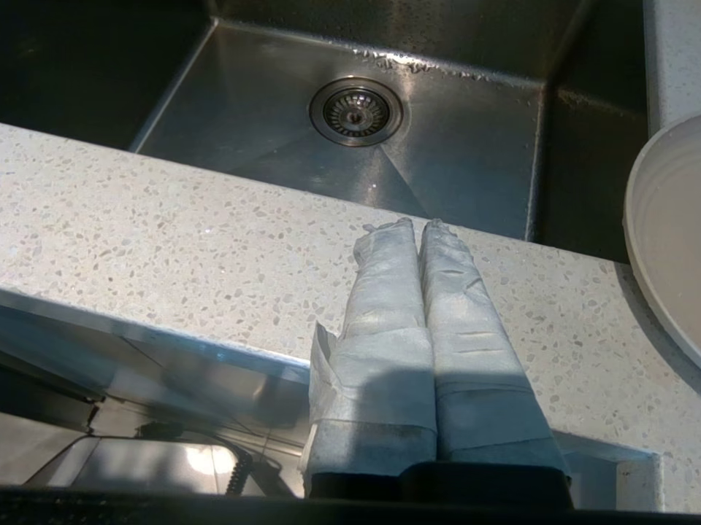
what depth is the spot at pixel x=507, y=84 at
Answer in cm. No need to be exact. 61cm
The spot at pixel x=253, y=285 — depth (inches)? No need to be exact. 10in
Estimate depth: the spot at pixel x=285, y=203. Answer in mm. 270mm
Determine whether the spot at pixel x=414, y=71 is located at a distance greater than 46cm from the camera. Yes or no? yes
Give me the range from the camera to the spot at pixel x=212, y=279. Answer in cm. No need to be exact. 25cm
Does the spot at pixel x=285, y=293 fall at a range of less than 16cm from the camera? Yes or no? no
